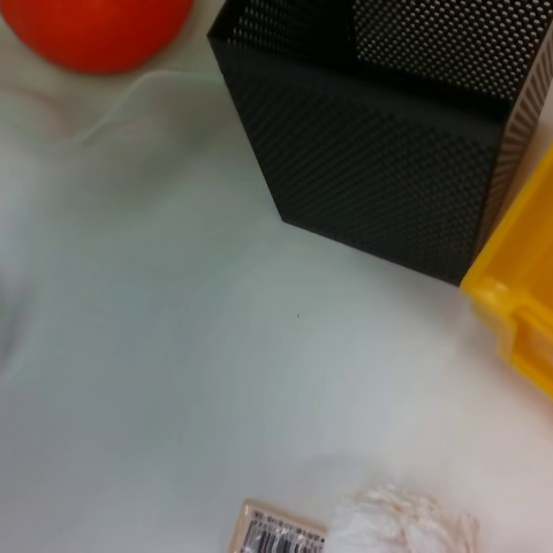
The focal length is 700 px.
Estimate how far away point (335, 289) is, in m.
0.252
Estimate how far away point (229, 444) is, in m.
0.243
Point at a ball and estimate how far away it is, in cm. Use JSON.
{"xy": [406, 520], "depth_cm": 22.2}
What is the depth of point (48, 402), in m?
0.264
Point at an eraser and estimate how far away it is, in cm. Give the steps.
Pixel: (283, 533)
Edges: (235, 526), (322, 526)
Size in the image = 322 − 235 = 87 px
Physical size ≈ 2.8 cm
Depth = focal length × physical size ÷ size in the image = 700 × 2.8 ÷ 87 = 22.5 cm
